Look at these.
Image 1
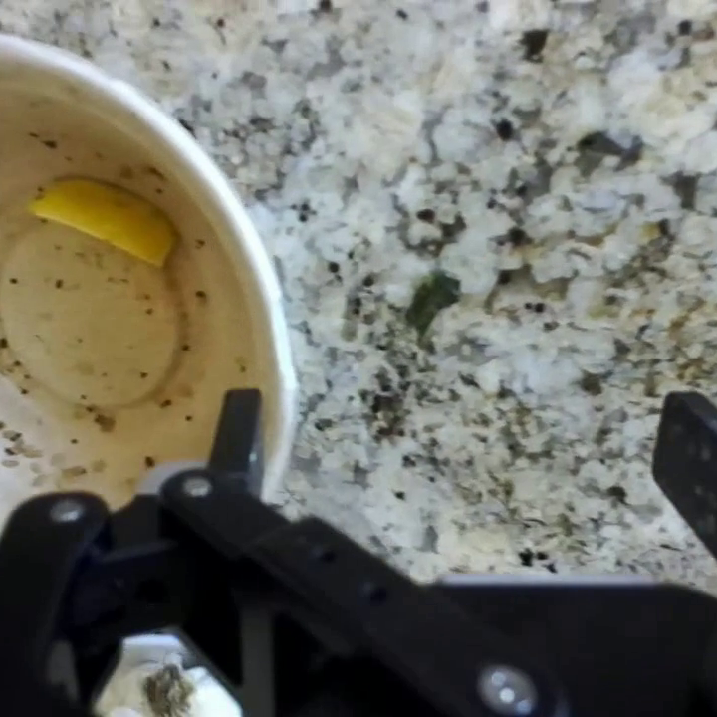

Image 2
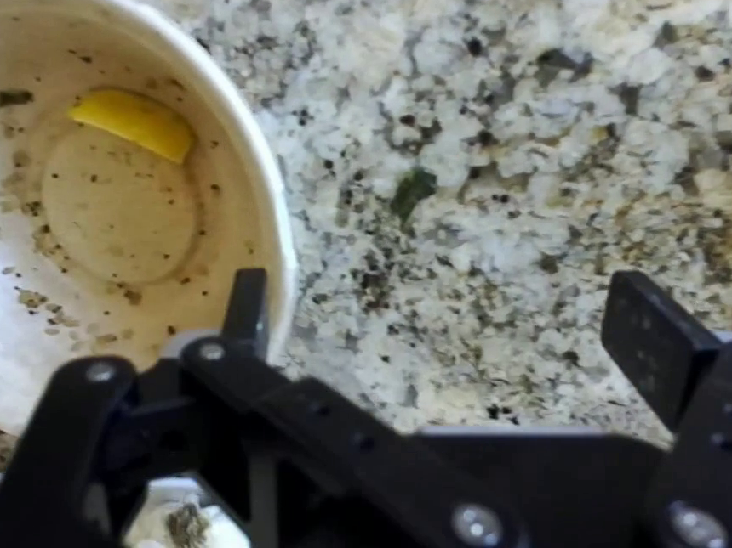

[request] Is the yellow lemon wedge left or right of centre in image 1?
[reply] Left
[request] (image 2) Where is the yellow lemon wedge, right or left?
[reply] Left
